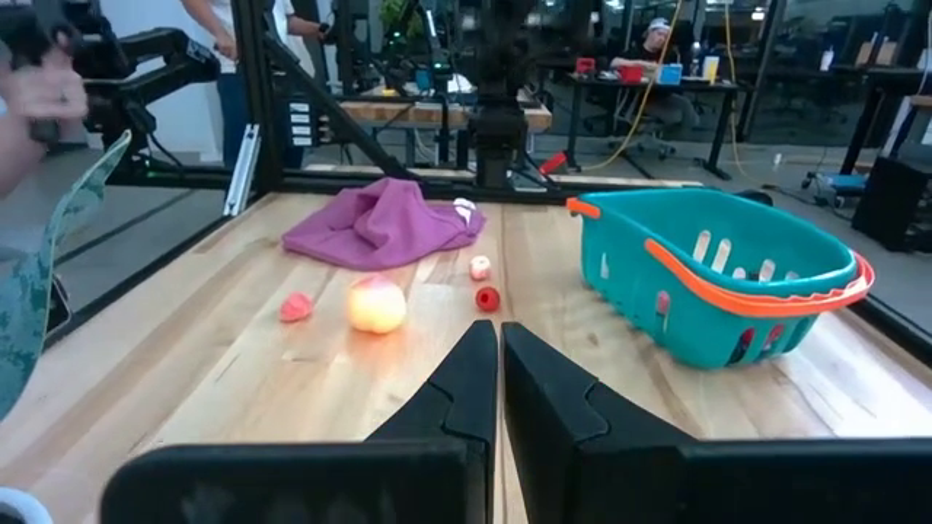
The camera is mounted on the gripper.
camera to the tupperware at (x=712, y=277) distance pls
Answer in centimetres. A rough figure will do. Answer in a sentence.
The distance between the lens and the tupperware at (x=712, y=277) is 33 centimetres.

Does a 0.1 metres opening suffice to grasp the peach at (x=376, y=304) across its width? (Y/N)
Y

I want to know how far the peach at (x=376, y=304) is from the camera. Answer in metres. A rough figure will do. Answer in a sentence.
The peach at (x=376, y=304) sits 0.39 metres from the camera.

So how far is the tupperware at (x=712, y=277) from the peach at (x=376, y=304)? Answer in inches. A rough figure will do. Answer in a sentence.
The real-world distance between the tupperware at (x=712, y=277) and the peach at (x=376, y=304) is approximately 10 inches.

